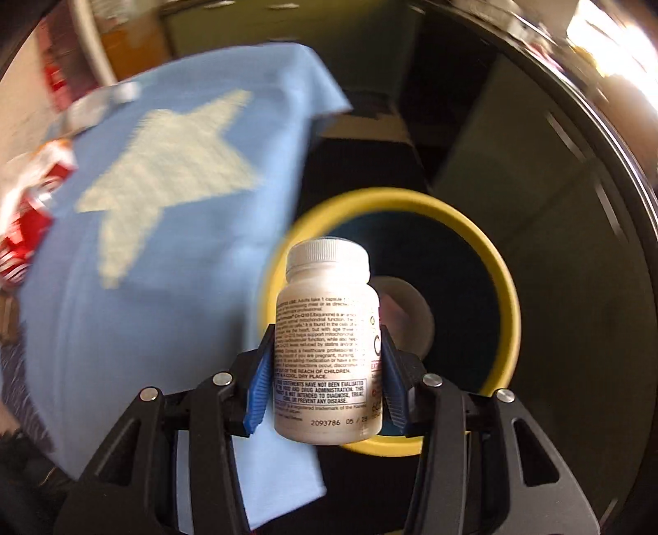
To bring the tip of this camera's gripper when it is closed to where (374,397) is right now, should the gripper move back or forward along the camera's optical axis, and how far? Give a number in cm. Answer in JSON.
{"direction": "back", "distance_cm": 4.2}

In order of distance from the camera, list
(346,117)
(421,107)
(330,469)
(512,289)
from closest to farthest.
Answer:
(512,289)
(330,469)
(421,107)
(346,117)

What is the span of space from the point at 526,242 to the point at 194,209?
639 mm

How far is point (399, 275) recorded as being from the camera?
1.030ft

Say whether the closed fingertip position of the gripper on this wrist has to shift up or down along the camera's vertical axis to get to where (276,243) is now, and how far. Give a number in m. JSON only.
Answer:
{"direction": "up", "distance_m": 0.056}

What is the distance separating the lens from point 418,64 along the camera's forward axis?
31.79 inches

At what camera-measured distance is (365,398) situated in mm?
84

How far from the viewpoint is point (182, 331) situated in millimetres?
125

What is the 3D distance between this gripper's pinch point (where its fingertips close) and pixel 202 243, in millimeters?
96

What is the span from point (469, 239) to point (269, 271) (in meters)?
0.187

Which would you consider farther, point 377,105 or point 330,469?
point 377,105

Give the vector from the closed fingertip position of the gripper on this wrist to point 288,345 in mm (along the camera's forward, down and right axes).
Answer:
(-38, -8, -15)

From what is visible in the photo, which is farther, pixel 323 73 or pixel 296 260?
pixel 323 73

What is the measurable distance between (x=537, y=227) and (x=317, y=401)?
0.595 m

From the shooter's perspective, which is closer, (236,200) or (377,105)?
(236,200)

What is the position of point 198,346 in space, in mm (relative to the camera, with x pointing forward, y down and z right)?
(123, 42, -70)

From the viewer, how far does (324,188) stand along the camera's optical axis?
3.273ft

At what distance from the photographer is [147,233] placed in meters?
0.147

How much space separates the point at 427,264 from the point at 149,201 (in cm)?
28.3

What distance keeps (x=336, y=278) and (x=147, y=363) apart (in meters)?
0.125

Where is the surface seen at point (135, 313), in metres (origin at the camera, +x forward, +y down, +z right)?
(0.127, 0.028, -0.122)

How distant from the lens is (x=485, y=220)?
0.620 m

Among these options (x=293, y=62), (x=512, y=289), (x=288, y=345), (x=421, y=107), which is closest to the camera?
(x=288, y=345)

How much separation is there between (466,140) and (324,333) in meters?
0.834

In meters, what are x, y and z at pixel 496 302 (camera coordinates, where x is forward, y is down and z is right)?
(0.203, 0.031, 0.165)

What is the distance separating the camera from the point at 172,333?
0.408ft

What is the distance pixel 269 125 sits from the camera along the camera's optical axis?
7.39 inches
